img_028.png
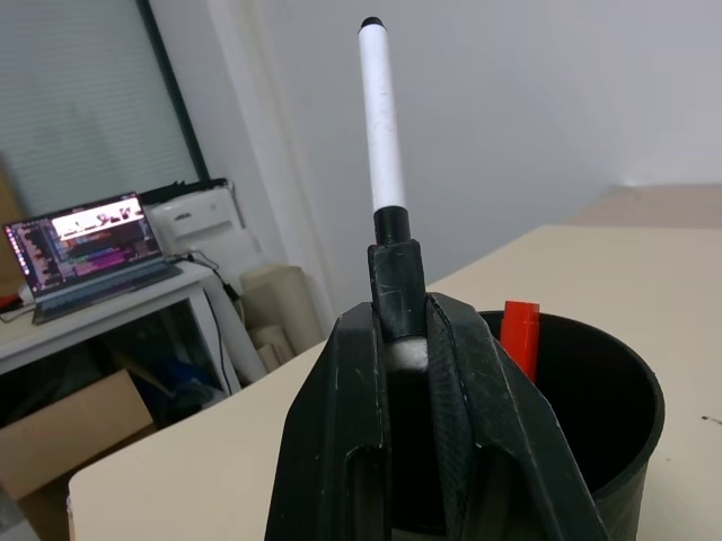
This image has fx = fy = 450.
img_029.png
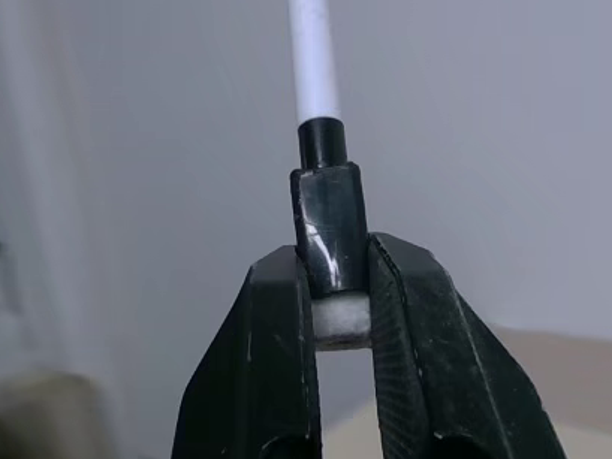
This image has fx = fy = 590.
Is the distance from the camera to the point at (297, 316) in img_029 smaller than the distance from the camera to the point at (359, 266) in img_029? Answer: yes
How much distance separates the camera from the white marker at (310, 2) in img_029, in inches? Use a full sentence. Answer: The estimated depth of the white marker at (310, 2) in img_029 from the camera is 4.2 inches.
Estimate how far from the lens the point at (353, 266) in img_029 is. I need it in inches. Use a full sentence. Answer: Relative to the camera, the point at (353, 266) in img_029 sits at a depth of 3.8 inches.
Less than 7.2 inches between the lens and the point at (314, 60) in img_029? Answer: yes
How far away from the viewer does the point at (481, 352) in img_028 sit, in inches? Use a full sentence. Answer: The point at (481, 352) in img_028 appears at a camera distance of 2.8 inches.
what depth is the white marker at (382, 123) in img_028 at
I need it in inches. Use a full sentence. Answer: The white marker at (382, 123) in img_028 lies at roughly 4.2 inches from the camera.
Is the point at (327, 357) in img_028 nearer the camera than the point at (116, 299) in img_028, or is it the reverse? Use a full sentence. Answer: Measured from the camera, the closer of the point at (327, 357) in img_028 and the point at (116, 299) in img_028 is the point at (327, 357) in img_028.
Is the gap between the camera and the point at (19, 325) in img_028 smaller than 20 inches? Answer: no
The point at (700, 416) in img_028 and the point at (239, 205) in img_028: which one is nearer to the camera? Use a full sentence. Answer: In the depth comparison of the point at (700, 416) in img_028 and the point at (239, 205) in img_028, the closer one is the point at (700, 416) in img_028.
